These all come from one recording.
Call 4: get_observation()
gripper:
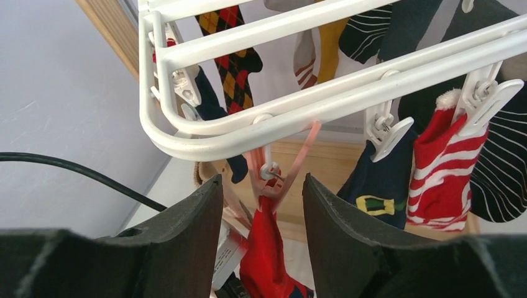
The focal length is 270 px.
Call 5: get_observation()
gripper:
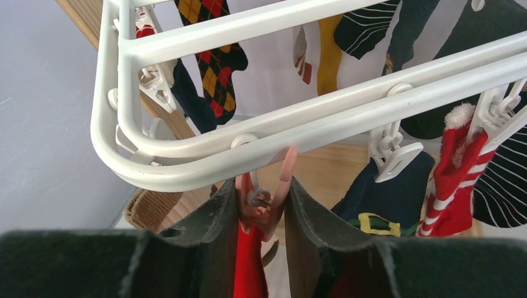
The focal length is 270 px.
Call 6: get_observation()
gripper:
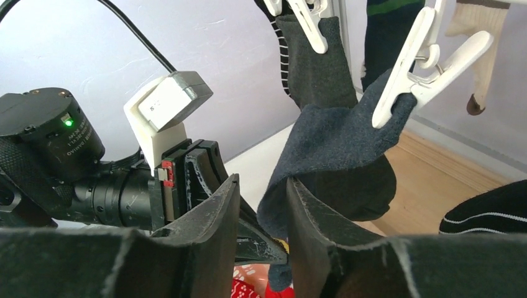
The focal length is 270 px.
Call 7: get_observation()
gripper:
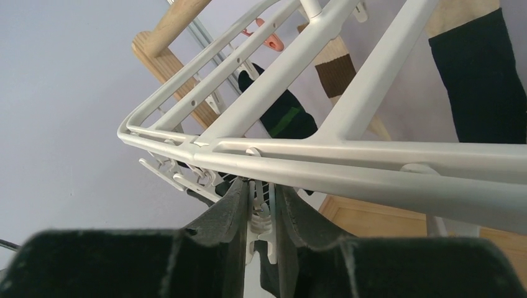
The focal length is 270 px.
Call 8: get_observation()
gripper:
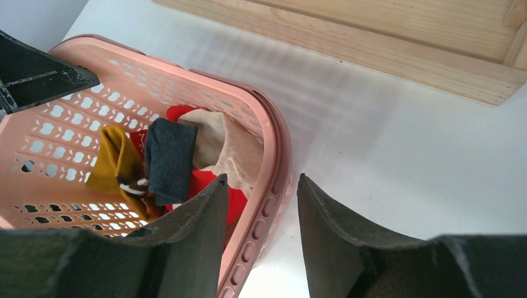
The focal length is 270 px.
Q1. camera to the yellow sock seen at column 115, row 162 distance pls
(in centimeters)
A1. 31.9

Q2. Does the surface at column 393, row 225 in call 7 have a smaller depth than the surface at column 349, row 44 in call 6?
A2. yes

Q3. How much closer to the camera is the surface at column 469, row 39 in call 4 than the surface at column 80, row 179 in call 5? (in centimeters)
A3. 48.8

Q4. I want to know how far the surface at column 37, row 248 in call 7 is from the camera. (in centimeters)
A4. 3.3

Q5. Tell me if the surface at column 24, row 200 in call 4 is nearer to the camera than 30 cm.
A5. no

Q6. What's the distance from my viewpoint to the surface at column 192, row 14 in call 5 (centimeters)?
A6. 36.6

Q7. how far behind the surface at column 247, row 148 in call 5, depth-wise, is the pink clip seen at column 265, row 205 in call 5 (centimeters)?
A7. 2.3

